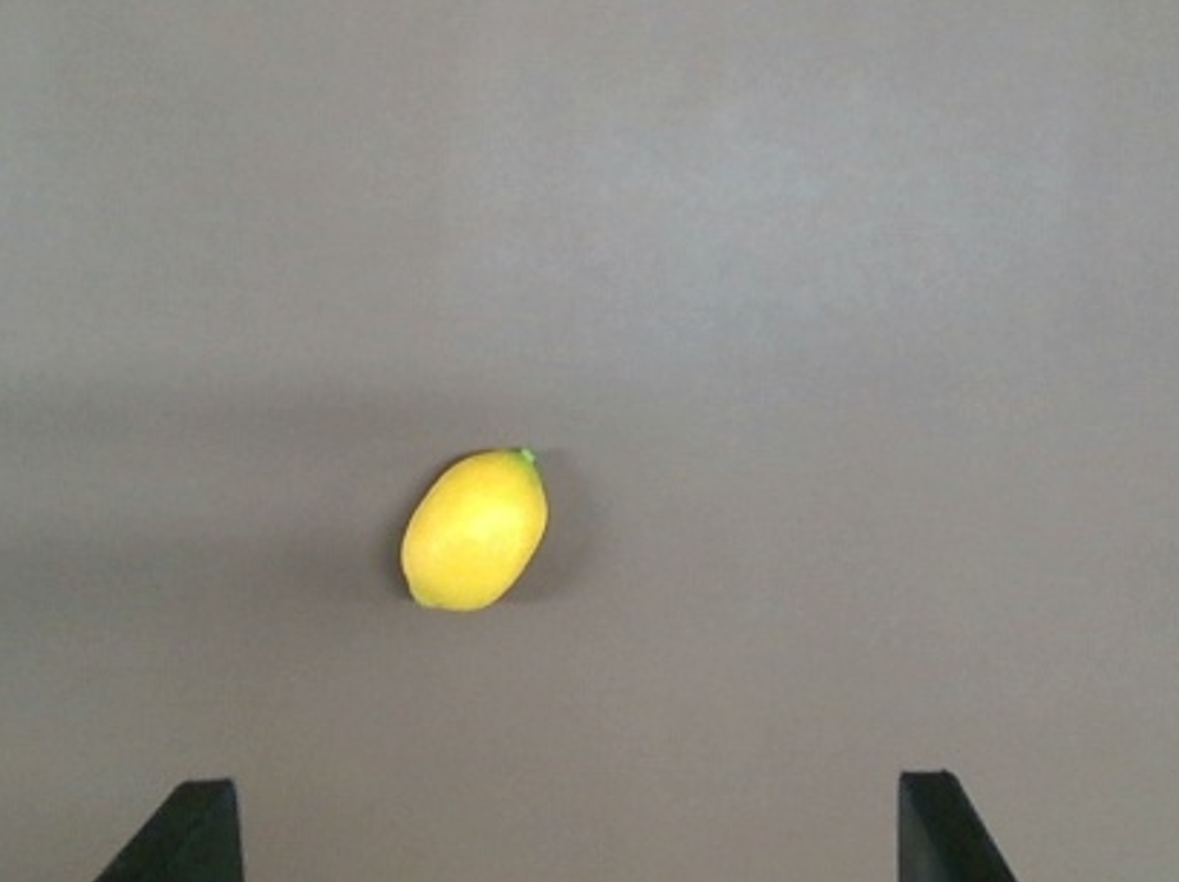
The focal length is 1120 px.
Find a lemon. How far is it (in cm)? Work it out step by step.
Position in the image: (477, 526)
Endpoints: (474, 453), (474, 609)
Size in pixels = 609 − 453 = 156 px
Real size ≈ 7.7 cm
Depth = focal length × real size ÷ size in pixels = 1120 × 7.7 ÷ 156 = 55.3 cm
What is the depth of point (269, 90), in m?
0.574
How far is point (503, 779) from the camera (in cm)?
61.5
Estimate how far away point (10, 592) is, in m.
0.589
